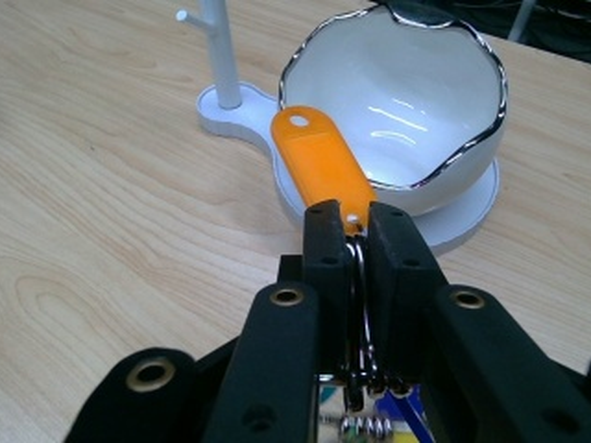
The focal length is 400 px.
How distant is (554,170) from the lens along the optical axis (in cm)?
30.4

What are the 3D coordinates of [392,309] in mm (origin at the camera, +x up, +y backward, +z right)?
(-17, -78, 19)

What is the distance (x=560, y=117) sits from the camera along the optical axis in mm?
340

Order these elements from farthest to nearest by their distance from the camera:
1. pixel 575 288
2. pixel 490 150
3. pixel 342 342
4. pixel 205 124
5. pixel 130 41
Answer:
pixel 130 41, pixel 205 124, pixel 575 288, pixel 490 150, pixel 342 342

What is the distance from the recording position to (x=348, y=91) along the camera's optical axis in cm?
28.7

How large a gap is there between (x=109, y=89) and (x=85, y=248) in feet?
0.609

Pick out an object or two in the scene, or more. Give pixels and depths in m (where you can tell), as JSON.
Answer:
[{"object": "orange key tag", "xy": [327, 167], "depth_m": 0.173}, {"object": "metal split ring", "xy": [359, 305]}]

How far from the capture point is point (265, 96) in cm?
35.5

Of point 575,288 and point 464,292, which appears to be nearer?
point 464,292

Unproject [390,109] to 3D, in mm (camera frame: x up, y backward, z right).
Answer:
(81, -287, 69)

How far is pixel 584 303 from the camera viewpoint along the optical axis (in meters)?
0.237

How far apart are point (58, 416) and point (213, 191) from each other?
16.8cm

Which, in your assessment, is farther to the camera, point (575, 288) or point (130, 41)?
point (130, 41)

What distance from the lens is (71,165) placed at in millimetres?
336

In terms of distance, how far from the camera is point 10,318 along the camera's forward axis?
10.10 inches

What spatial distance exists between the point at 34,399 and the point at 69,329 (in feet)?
0.131

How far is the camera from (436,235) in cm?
25.6

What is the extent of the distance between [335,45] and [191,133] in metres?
0.151
